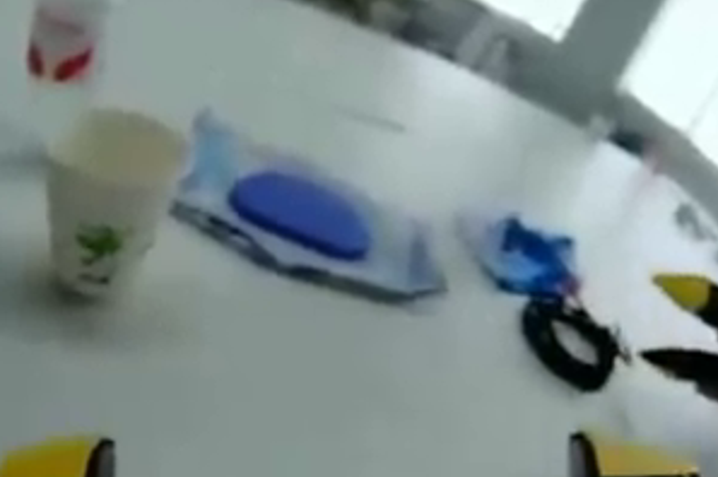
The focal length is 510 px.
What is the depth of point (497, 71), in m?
2.926
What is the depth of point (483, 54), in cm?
293.2
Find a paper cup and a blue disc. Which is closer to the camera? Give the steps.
Paper cup: at (109, 210), depth ≈ 21.1 cm
Blue disc: at (290, 208), depth ≈ 37.4 cm
Compare the depths: 21.1 < 37.4
Answer: paper cup
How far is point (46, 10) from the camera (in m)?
0.250
